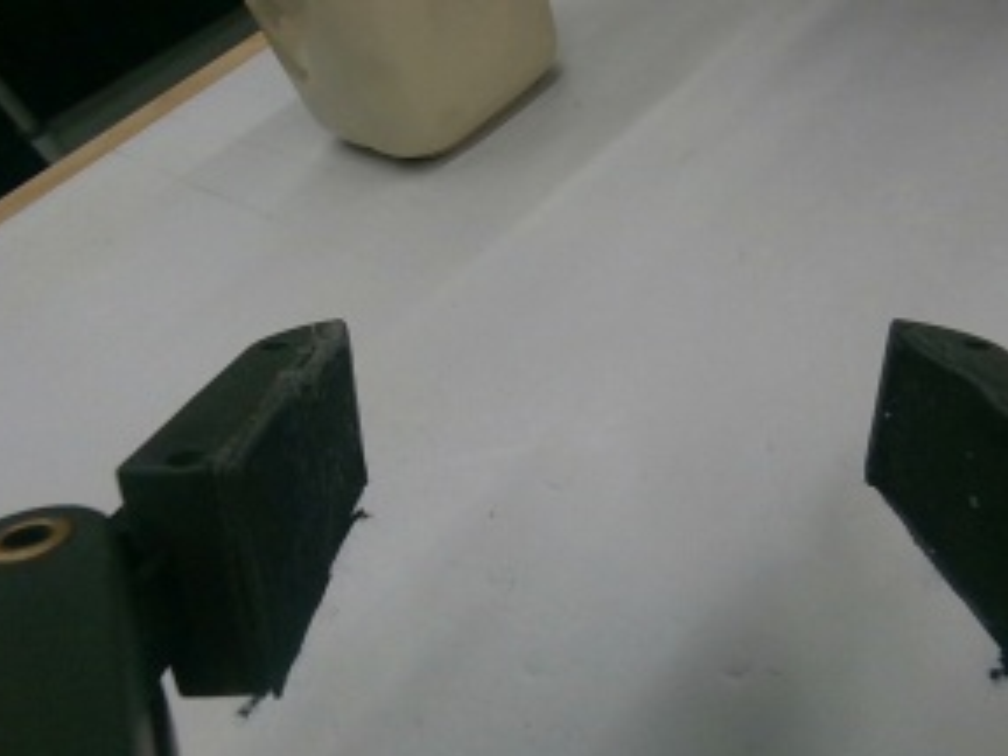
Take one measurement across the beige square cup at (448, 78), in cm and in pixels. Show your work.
Real size ≈ 8.7 cm
Edges: (292, 78), (537, 78)
Size in the image = 537 − 292 = 245 px
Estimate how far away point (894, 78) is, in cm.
22.8
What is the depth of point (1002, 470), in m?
0.08
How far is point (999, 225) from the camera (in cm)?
17.8
